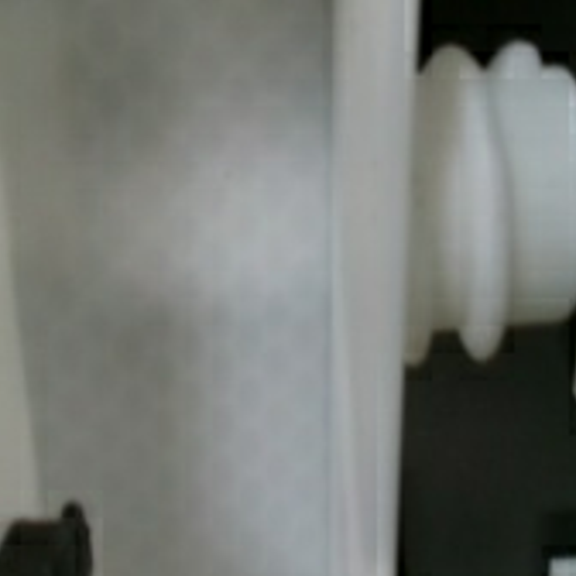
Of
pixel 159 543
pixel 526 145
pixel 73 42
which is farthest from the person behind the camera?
pixel 159 543

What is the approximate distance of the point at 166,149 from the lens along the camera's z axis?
0.10 m

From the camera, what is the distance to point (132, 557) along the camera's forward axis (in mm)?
118

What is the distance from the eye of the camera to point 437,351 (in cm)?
11.1

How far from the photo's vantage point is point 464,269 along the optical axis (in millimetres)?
70

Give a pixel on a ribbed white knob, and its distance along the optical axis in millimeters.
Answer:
(505, 204), 67 millimeters

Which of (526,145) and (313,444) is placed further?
(313,444)

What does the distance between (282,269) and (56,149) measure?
0.04m

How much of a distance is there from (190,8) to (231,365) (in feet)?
0.13

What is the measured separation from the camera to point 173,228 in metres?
0.10

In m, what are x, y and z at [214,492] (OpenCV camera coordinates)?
(-0.015, 0.024, 0.116)

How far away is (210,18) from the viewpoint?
0.10 m

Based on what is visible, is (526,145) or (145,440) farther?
(145,440)

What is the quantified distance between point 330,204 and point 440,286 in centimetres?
3.6

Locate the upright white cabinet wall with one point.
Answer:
(375, 265)

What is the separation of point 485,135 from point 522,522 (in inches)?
2.90

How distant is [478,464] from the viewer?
4.65 inches

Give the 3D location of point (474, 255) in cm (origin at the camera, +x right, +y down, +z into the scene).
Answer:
(2.4, -0.2, 6.9)

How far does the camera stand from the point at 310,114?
101 mm
